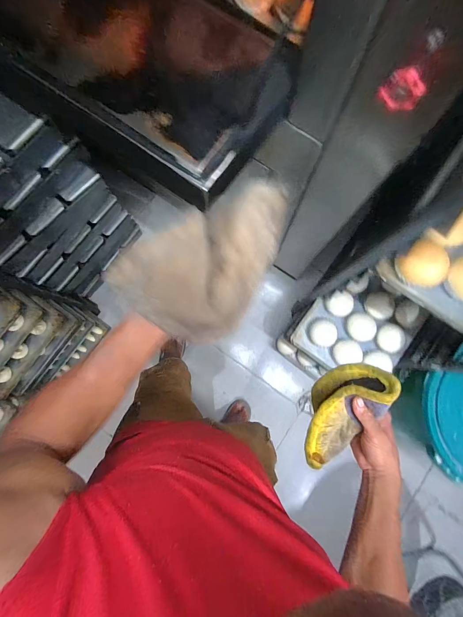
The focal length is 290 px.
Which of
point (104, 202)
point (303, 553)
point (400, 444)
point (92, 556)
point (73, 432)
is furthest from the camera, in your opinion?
point (400, 444)

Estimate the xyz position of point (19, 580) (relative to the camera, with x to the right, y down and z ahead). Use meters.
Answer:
(-0.098, 0.126, 0.134)

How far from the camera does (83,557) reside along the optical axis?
0.156 m

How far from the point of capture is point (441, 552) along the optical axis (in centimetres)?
108.6

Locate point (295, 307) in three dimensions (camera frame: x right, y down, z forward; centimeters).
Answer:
(29.0, -0.5, 130.6)

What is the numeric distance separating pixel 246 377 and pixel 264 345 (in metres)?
0.169

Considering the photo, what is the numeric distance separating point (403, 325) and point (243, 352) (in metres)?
0.651

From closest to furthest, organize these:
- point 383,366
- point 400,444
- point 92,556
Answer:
point 92,556 < point 383,366 < point 400,444

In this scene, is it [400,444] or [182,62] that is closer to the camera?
[182,62]

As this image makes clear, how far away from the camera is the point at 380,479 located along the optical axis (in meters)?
0.421

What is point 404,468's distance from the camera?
1235 mm

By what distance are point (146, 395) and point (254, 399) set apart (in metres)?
0.687

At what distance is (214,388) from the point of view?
1301mm

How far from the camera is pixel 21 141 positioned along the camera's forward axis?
25.94 inches

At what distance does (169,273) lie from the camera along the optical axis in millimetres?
336

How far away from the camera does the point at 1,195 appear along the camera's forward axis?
0.718 metres

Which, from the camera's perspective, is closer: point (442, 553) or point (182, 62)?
point (182, 62)

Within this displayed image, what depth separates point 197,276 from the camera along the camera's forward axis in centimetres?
33.3

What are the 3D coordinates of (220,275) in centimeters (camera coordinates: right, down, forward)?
(-1.3, -3.8, 33.2)

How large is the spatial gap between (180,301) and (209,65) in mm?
415

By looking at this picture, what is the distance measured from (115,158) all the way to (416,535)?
1.833 meters

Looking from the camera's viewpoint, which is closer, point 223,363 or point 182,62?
point 182,62

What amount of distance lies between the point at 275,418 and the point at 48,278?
41.58 inches
